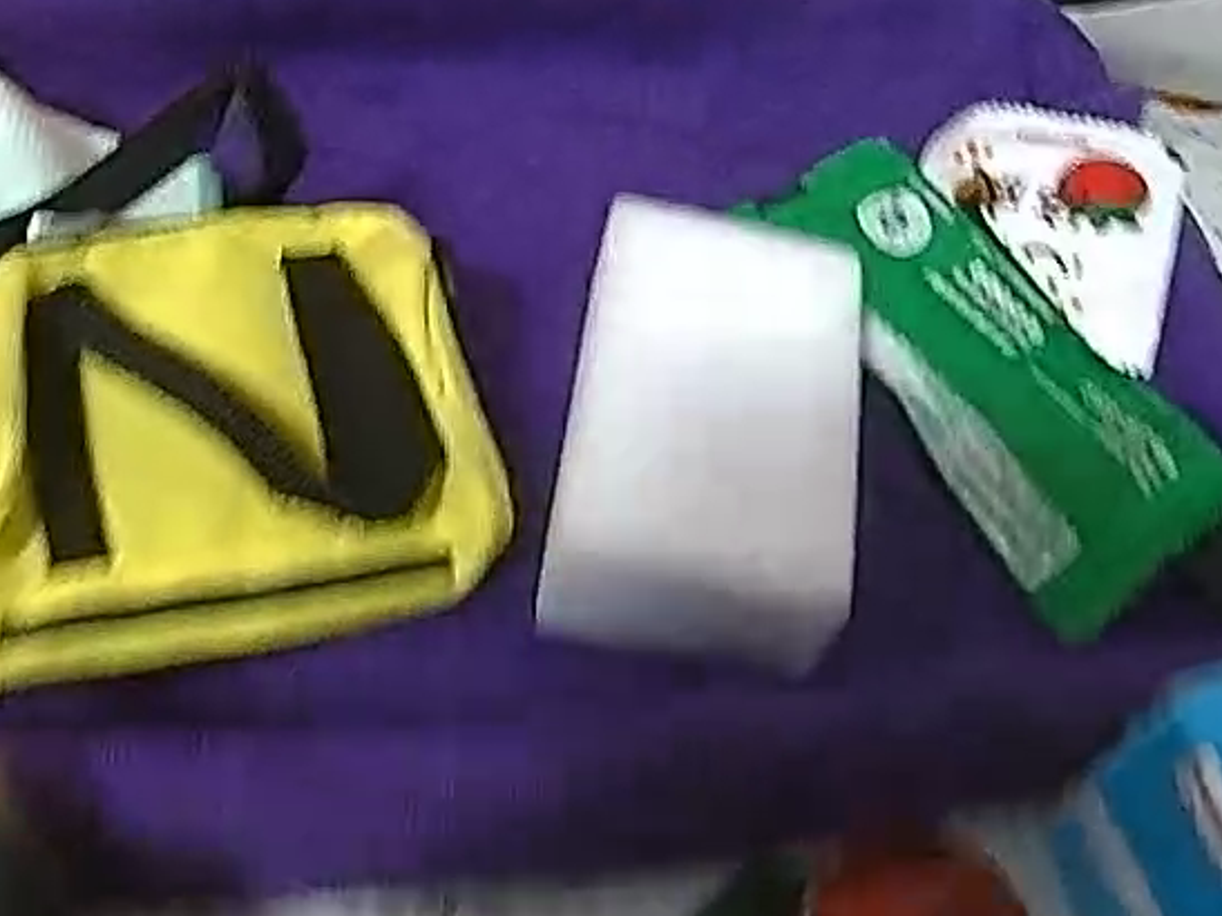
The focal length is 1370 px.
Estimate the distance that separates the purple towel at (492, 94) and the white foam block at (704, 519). about 14.9 cm
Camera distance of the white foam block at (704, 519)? about 22.4 cm
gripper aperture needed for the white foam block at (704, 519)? about 5.1 cm
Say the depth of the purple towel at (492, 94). about 31.4 cm
